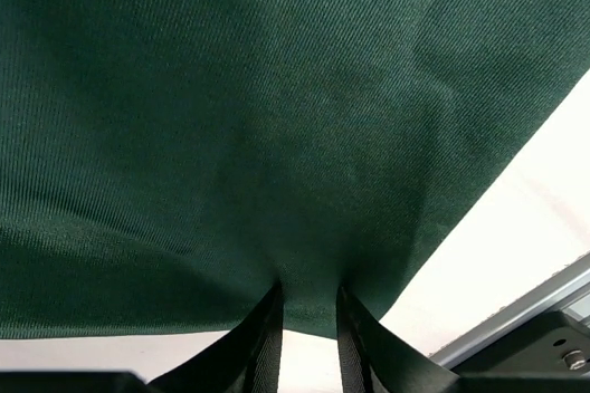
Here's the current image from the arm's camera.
sideways alignment to the cloth at (238, 142): 0.015 meters left
camera depth of the cloth at (238, 142): 0.104 meters
